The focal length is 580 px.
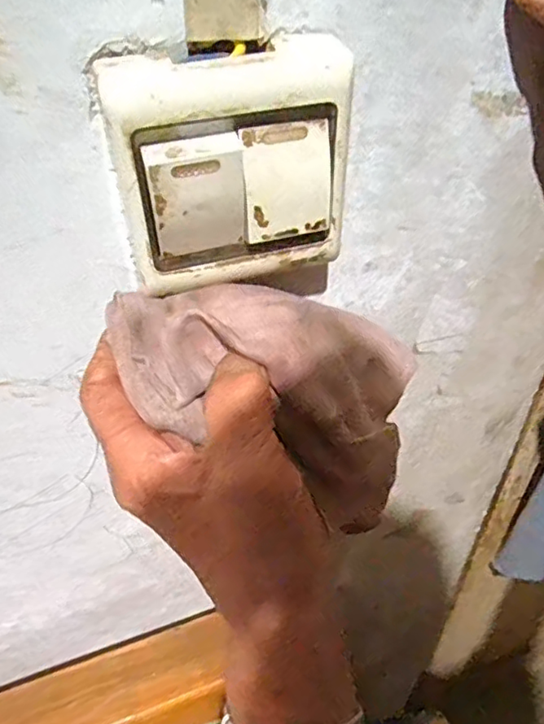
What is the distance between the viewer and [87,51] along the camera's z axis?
7.65 inches

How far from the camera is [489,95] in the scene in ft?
0.82

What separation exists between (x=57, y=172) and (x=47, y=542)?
0.24 m

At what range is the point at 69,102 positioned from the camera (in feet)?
0.66

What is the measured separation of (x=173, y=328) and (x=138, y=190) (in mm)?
49

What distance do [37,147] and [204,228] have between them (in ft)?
0.21

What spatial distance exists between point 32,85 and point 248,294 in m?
0.10

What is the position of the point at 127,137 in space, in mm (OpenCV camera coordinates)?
(-47, -73, 190)

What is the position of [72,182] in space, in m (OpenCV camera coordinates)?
(-0.075, -0.068, 0.219)

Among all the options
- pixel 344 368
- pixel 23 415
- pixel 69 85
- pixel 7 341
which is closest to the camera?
pixel 69 85

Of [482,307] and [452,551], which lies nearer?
[482,307]

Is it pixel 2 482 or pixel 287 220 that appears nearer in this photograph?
pixel 287 220

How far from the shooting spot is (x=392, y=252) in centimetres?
29.2

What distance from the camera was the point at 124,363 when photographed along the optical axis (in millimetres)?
219

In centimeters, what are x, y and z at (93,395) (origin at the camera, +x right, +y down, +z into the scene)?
(-7.0, 1.3, 22.8)

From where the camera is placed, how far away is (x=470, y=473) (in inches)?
18.44

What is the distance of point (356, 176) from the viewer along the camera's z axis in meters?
0.26

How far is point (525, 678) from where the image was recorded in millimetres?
1073

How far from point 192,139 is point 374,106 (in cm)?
8.6

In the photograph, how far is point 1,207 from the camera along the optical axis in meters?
0.22

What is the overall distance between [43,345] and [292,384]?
12.4 centimetres

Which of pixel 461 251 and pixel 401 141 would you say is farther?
pixel 461 251

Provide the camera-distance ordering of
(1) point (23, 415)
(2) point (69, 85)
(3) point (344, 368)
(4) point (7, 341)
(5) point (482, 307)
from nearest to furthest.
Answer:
1. (2) point (69, 85)
2. (3) point (344, 368)
3. (4) point (7, 341)
4. (1) point (23, 415)
5. (5) point (482, 307)
